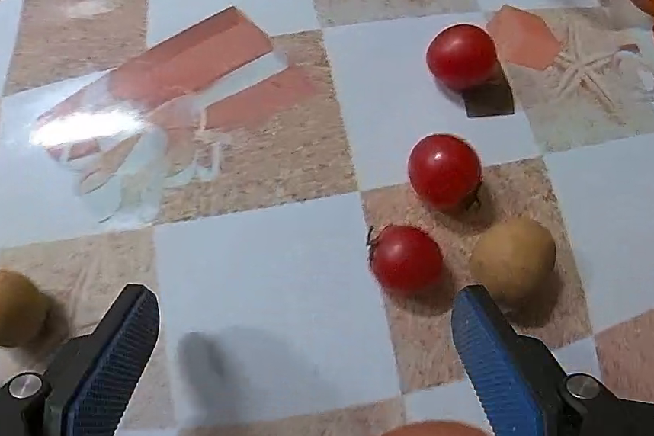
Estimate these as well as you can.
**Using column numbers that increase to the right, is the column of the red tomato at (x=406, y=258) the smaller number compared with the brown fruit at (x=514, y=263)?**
Yes.

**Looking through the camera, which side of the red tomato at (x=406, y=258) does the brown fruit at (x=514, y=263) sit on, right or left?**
Right.

